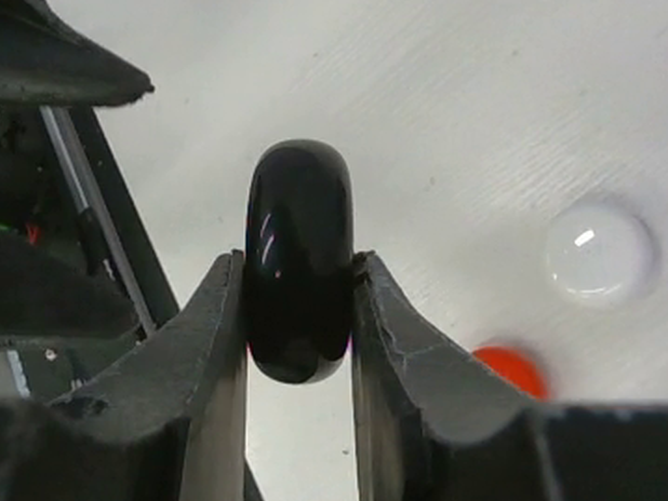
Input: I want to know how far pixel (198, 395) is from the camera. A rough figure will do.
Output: Approximately 79 millimetres.
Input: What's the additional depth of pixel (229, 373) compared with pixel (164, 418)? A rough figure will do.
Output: Approximately 33 millimetres.
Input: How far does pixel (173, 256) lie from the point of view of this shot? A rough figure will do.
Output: Approximately 495 millimetres.
